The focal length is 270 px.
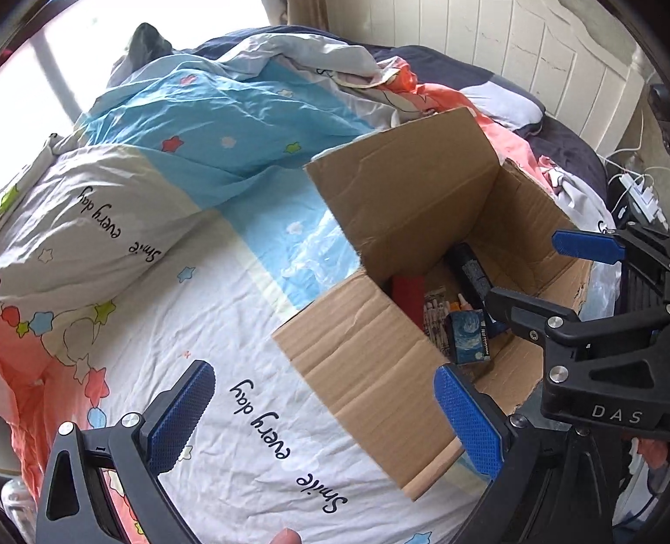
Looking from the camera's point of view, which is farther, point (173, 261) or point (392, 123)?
point (392, 123)

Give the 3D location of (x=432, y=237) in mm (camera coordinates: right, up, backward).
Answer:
(106, 39, -276)

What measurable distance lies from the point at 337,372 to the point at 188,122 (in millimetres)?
425

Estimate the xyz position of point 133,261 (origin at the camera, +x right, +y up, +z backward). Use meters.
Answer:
(-0.347, 0.023, -0.367)

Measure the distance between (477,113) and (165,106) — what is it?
2.196 ft

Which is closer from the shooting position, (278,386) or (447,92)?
(278,386)

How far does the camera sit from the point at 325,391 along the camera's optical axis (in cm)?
14.5

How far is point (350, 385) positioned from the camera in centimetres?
14.7

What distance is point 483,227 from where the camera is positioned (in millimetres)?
355

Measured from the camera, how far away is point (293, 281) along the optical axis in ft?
1.245

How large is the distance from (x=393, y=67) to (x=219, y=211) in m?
0.461

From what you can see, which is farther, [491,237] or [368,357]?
[491,237]

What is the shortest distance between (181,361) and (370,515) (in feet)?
1.085

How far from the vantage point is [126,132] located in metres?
0.296

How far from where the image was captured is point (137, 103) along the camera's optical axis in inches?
11.67

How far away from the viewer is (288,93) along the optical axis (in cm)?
44.2

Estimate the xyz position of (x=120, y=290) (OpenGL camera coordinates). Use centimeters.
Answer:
(-39.7, -2.9, -37.7)

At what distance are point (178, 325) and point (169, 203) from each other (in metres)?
0.199

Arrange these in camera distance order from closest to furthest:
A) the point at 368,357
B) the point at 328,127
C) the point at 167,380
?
the point at 368,357 → the point at 167,380 → the point at 328,127

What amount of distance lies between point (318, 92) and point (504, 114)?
1.810 feet

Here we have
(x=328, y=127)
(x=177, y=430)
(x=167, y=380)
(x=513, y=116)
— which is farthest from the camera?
(x=513, y=116)

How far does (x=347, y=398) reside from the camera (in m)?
0.142

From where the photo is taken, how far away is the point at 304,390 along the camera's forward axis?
0.301 m
